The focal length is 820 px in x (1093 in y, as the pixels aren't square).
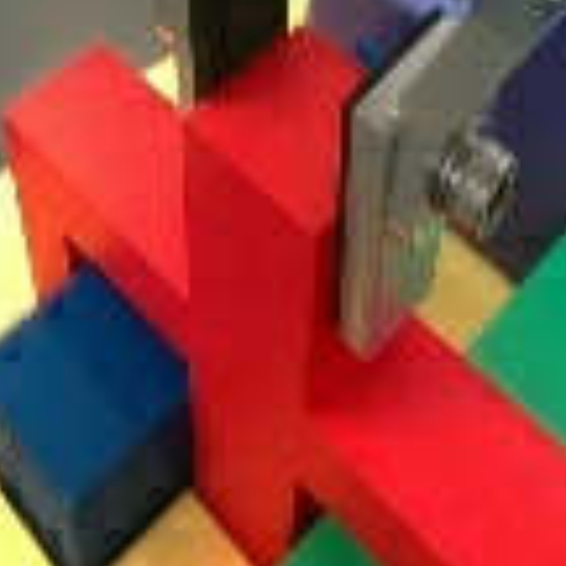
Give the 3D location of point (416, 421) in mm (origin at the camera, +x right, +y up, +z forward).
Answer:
(24, -19, 147)

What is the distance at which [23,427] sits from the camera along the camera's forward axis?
0.543 feet

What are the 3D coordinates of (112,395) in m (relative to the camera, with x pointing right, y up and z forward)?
(-0.036, -0.018, 0.172)

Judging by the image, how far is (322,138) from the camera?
0.441 feet

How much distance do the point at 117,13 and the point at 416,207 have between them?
0.942 feet

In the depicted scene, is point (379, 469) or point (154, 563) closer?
point (379, 469)

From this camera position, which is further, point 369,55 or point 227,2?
point 369,55

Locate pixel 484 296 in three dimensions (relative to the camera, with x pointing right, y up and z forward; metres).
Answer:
(0.057, -0.003, 0.234)

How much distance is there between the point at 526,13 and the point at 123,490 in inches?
4.32

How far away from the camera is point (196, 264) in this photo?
151mm

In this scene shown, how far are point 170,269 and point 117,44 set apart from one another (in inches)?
8.64

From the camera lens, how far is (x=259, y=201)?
0.425ft

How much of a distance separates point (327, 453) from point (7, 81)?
252 millimetres

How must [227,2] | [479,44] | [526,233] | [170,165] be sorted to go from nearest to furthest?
[479,44] < [227,2] < [170,165] < [526,233]

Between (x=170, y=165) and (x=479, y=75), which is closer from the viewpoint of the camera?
(x=479, y=75)

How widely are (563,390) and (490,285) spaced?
55mm

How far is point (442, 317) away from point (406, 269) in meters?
0.097

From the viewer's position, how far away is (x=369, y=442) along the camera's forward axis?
0.473 ft

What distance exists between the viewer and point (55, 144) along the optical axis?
181mm

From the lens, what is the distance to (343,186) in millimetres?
124

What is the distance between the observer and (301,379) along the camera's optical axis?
141 mm

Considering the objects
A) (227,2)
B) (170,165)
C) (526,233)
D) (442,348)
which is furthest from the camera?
(526,233)

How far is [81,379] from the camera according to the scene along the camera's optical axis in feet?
0.566
